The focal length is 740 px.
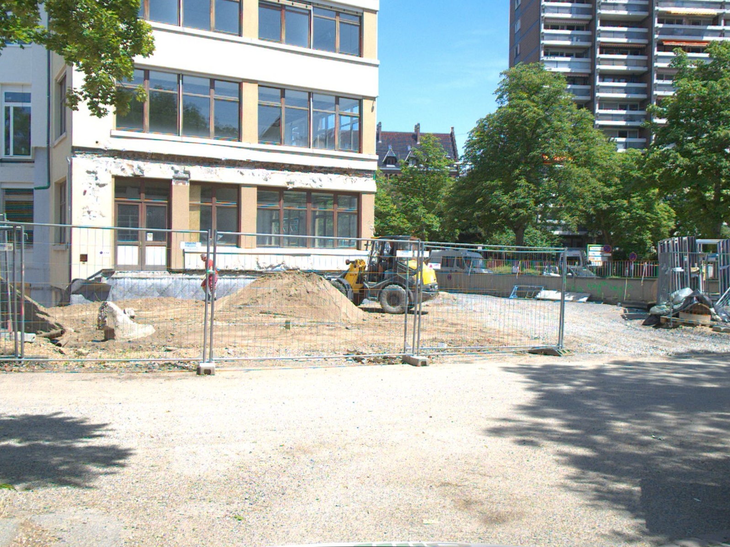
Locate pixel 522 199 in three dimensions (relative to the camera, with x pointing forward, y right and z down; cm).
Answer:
(4168, 896, -397)

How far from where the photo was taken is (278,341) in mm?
15483

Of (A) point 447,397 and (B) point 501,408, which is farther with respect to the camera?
(A) point 447,397

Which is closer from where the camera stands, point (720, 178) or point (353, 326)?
point (353, 326)

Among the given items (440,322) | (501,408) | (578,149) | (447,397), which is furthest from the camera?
(578,149)

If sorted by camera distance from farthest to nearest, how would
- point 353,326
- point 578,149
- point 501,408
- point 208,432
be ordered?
1. point 578,149
2. point 353,326
3. point 501,408
4. point 208,432

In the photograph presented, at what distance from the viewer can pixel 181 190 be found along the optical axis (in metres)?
29.8

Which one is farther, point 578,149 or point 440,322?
point 578,149

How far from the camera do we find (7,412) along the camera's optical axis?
776 centimetres

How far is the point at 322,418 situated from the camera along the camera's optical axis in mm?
7879

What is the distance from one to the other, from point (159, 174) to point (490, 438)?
2479 cm

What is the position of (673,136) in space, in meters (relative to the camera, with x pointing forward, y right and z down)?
(32.55, 13.71, -5.83)

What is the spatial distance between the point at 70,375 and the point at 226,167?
21.2m

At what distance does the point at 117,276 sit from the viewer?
94.3 ft

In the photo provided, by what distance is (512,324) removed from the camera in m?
21.2

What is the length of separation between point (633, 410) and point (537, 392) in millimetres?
1508

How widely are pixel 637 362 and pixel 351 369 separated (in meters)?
5.34

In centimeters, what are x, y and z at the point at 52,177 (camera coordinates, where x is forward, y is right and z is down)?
(3235, -1366, -402)

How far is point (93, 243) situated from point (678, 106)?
1015 inches

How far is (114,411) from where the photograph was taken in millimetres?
8061

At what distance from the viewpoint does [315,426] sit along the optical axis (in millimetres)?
7471

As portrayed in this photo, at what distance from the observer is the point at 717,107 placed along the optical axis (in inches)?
1287

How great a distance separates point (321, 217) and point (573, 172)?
15249 millimetres
